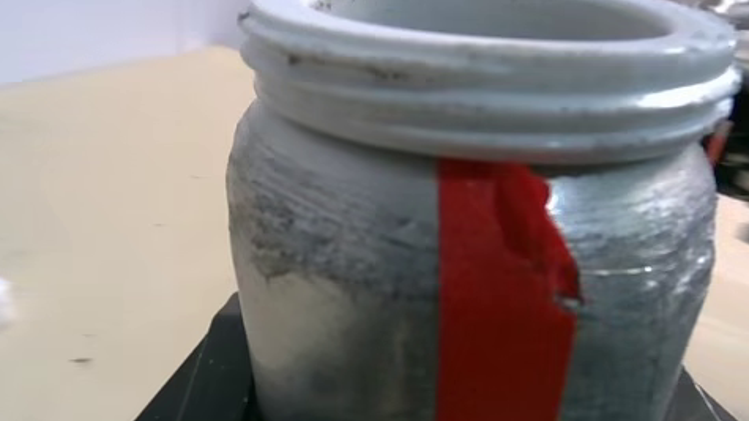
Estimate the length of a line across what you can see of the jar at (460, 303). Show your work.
True span ≈ 4.4 cm
Edges: (242, 303), (702, 303)
Span in pixels = 702 - 242 = 460 px
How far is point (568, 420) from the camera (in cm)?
5.6
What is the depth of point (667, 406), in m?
0.063
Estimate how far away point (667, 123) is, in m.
0.054
